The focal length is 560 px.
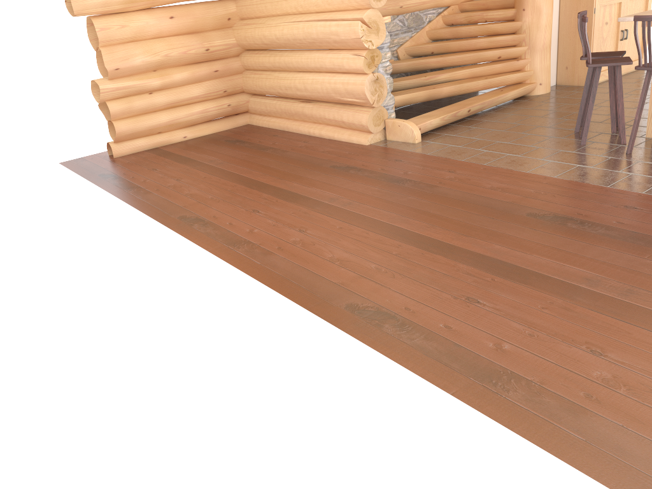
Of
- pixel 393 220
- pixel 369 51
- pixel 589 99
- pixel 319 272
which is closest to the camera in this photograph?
pixel 319 272

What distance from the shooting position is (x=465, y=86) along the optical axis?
26.9ft

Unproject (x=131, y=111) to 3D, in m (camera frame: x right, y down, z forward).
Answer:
(-2.91, -1.98, 8.44)

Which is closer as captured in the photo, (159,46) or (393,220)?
(393,220)

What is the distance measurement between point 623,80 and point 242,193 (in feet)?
22.3

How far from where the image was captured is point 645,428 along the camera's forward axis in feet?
7.89

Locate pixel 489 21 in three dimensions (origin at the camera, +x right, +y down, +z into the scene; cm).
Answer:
(260, -356, 900)

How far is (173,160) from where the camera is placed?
311 inches

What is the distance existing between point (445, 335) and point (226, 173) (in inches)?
173

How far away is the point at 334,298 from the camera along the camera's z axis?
12.3 ft

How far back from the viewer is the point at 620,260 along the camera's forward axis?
3760mm

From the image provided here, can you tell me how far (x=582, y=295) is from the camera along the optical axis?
3.42 metres

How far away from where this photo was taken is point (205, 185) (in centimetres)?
656

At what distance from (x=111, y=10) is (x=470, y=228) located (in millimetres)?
6281

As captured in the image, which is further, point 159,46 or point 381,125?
point 159,46

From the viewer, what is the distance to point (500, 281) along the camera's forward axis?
3691 millimetres

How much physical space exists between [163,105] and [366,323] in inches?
256

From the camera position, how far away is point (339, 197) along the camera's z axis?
560cm

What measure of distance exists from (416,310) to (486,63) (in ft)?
21.5

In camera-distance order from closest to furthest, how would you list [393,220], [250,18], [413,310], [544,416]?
[544,416], [413,310], [393,220], [250,18]

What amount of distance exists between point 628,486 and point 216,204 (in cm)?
456

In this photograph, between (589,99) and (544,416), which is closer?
(544,416)

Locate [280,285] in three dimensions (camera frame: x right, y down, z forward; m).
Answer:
(-0.32, 0.29, 4.02)
